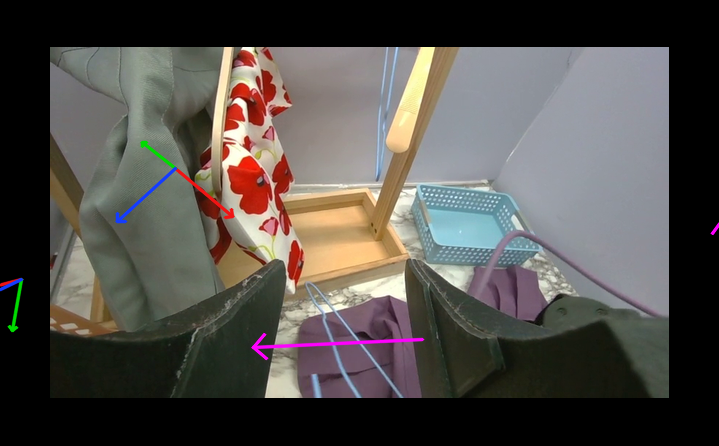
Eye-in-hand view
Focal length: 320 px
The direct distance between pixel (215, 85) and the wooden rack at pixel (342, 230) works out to 17.9 inches.
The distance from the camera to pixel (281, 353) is 21.7 inches.
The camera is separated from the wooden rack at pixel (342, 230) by 30.3 inches.
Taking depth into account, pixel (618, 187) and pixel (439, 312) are 35.6 inches apart.
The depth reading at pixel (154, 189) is 8.8 inches.
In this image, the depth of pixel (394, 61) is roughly 26.5 inches.
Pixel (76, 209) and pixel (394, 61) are 24.2 inches apart.
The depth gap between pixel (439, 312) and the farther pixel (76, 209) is 12.9 inches.
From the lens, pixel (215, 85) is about 14.5 inches away.
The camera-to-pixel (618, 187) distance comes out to 29.7 inches.
